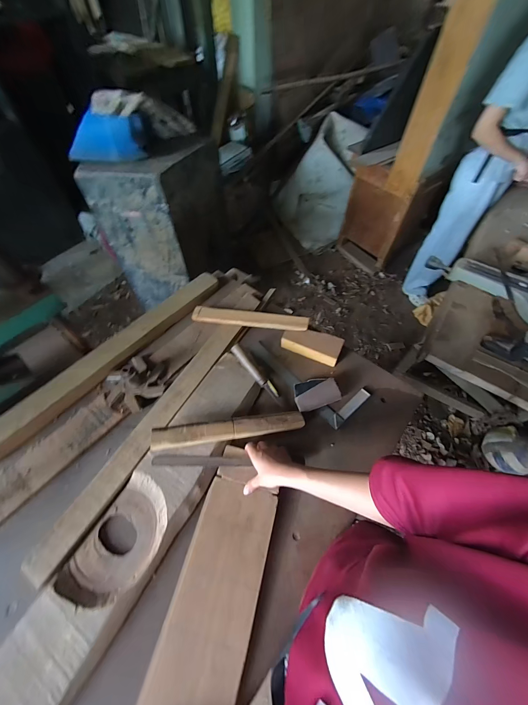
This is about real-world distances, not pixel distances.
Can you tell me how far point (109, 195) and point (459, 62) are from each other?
1477 millimetres

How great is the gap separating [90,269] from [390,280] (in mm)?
2069

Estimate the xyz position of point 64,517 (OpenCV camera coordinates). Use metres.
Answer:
(-0.368, 0.305, 0.516)

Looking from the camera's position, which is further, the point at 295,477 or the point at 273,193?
the point at 273,193

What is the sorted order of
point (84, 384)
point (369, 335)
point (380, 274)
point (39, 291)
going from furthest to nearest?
1. point (380, 274)
2. point (369, 335)
3. point (84, 384)
4. point (39, 291)

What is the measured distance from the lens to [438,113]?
4.078ft

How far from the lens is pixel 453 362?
3.112 feet

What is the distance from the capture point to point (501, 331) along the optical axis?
3.243 feet

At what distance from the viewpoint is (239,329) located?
739 millimetres

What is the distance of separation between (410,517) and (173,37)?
2.956 meters

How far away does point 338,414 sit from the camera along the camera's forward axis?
2.096 feet

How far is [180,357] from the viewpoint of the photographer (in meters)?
0.722

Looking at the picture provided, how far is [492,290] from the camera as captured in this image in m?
1.018

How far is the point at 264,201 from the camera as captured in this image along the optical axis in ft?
7.812

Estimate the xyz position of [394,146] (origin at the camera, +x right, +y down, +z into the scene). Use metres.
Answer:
(0.682, -1.078, 1.465)

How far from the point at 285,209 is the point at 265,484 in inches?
92.31

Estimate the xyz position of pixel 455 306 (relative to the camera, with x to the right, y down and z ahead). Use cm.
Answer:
(73.9, -17.8, 107.5)

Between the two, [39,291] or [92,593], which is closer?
[92,593]

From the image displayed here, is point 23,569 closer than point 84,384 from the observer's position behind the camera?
Yes

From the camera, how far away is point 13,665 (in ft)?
1.344

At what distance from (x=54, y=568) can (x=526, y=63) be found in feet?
6.290

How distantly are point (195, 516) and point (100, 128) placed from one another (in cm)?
125.8

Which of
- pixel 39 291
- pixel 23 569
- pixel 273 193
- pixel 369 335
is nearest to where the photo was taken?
pixel 23 569
